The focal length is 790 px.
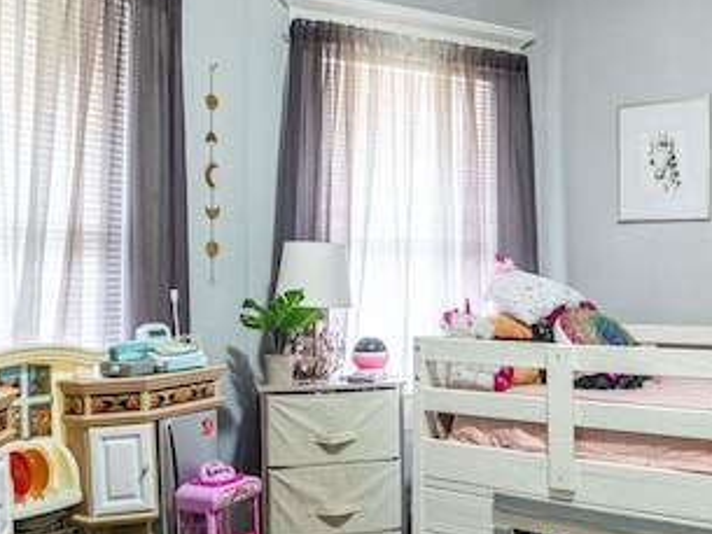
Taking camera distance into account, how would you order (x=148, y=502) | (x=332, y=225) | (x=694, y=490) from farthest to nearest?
(x=332, y=225) > (x=148, y=502) > (x=694, y=490)

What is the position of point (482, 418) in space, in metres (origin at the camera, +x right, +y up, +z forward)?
(0.37, -0.44, 2.22)

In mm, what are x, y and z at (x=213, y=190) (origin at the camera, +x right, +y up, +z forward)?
(-483, 269, 2835)

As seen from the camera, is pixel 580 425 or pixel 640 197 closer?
pixel 580 425

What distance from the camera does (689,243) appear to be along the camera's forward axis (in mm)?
3157

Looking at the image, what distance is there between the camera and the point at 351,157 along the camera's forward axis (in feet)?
10.2

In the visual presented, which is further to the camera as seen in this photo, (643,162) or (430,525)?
(643,162)

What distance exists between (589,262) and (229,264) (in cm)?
160

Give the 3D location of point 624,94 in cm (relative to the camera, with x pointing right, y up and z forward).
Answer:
(119, 76, 335)

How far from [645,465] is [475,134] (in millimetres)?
1807

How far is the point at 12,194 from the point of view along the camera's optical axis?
7.38 ft

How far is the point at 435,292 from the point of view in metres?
3.28

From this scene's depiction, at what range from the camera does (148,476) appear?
2.17 metres

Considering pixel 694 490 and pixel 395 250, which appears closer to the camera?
pixel 694 490

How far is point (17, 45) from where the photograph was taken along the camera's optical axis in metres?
2.26

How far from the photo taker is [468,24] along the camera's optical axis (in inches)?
130

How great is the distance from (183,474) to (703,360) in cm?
165

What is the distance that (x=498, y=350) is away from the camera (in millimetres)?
2151

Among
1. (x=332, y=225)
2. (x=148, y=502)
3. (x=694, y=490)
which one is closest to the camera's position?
(x=694, y=490)

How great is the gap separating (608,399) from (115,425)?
1300mm

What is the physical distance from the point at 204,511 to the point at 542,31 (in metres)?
2.60

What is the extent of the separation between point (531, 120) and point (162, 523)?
2299 millimetres

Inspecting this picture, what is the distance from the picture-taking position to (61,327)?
2339mm
